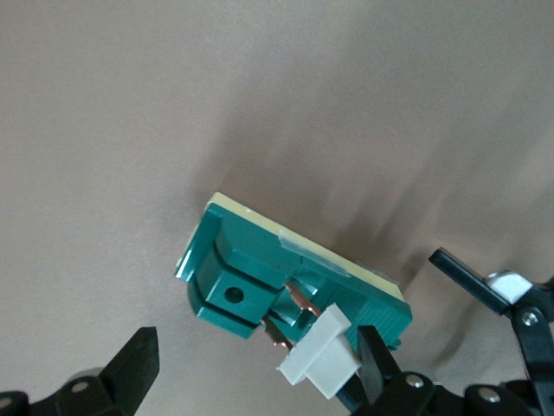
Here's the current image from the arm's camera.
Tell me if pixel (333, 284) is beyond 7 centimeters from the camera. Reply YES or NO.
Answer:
YES.
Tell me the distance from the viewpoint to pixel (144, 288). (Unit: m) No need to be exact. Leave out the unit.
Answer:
0.20
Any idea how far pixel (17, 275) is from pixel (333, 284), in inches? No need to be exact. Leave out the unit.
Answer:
7
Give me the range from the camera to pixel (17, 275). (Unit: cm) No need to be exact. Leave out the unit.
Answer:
20
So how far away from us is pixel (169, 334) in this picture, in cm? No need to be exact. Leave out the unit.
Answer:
21
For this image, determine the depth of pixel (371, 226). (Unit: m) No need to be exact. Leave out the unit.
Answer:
0.18
